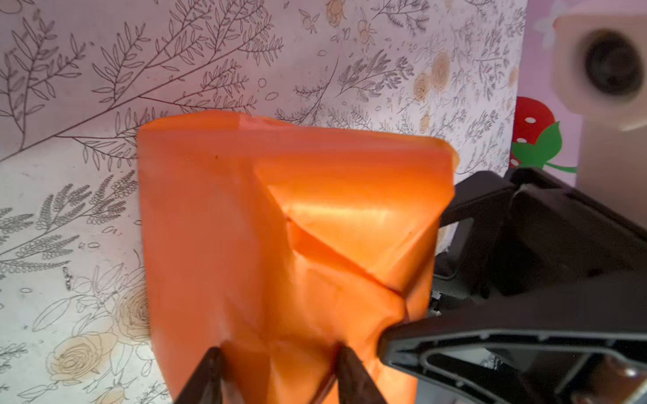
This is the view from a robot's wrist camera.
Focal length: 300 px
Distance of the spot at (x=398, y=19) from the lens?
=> It's about 27.3 centimetres away.
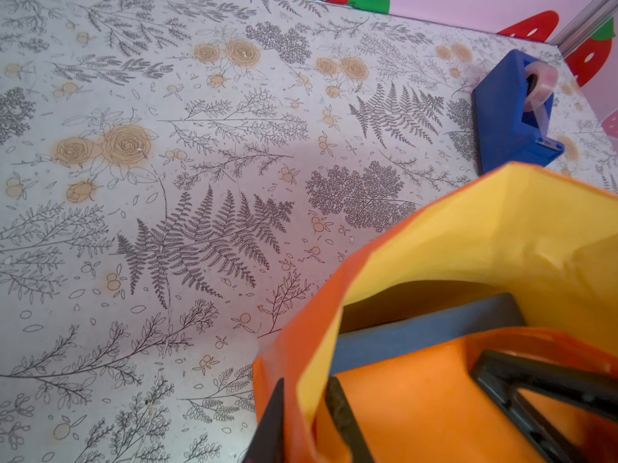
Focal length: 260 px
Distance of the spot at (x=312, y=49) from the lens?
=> It's about 34.2 centimetres away.
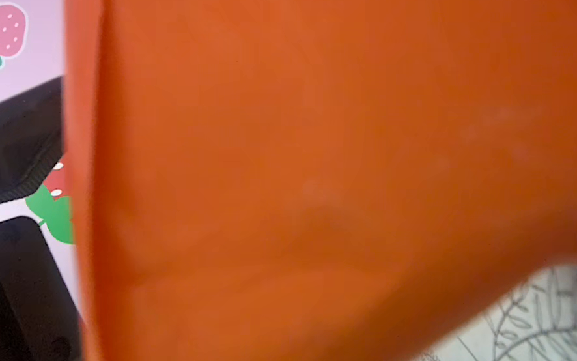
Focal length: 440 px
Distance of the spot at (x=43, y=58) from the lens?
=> It's about 57.8 centimetres away.
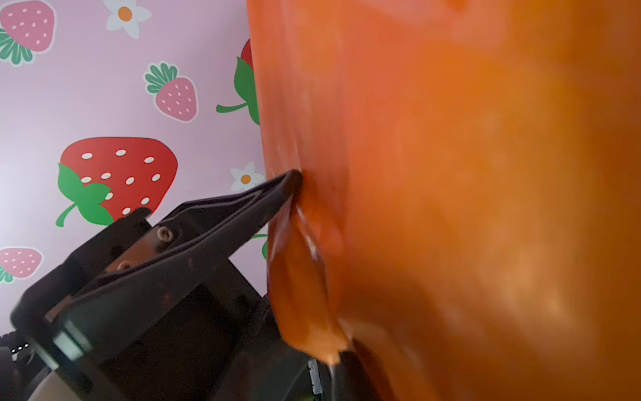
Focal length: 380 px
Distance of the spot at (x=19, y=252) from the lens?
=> It's about 63.3 centimetres away.
